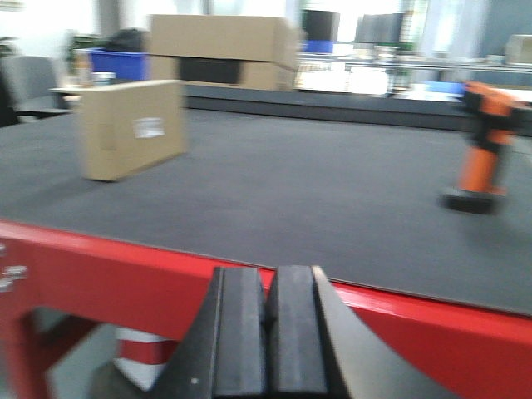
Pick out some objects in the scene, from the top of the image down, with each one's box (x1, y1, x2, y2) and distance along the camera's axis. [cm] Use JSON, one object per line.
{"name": "brown cardboard box", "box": [148, 15, 300, 70], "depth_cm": 171.6}
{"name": "brown cardboard box", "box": [80, 81, 185, 180], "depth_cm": 65.0}

